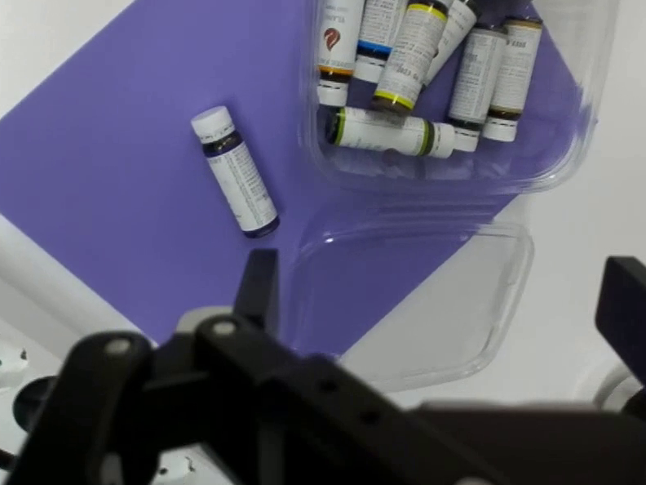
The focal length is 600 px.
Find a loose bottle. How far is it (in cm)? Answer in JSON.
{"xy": [239, 178], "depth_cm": 34.0}
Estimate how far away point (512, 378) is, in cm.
48.6
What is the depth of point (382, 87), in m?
0.335
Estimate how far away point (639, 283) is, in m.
0.141
